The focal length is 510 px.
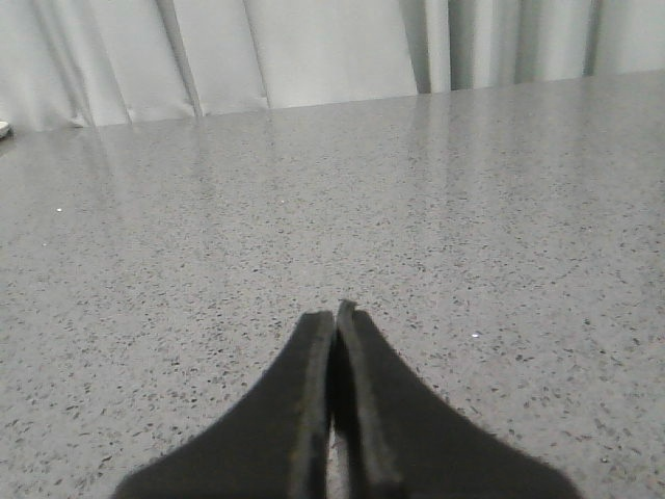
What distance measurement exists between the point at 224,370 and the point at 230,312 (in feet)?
0.144

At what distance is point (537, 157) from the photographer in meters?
0.415

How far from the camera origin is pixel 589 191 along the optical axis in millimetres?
347

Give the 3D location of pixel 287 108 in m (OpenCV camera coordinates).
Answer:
(-0.060, -0.152, 0.658)

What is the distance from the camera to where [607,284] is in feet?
0.823

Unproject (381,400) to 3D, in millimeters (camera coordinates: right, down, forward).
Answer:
(7, 27, 78)

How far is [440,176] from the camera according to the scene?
399mm

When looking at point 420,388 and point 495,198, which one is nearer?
point 420,388

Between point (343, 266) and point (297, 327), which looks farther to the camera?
point (343, 266)

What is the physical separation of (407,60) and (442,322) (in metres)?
0.485

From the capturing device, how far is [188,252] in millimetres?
327

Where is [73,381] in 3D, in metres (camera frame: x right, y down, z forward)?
(-0.115, 0.068, 0.227)

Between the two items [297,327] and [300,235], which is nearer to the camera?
[297,327]

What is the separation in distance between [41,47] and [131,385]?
564 mm

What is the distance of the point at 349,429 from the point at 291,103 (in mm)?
612

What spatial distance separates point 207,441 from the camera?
0.067m

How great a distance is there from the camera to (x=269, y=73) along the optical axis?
0.652m

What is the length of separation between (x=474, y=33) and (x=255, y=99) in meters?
0.291

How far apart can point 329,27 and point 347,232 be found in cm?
38.0

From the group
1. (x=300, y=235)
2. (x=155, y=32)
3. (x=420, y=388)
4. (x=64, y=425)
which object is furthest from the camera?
(x=155, y=32)

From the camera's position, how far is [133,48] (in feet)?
2.034

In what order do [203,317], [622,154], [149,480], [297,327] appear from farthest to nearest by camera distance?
[622,154], [203,317], [297,327], [149,480]

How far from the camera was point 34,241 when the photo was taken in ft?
1.203
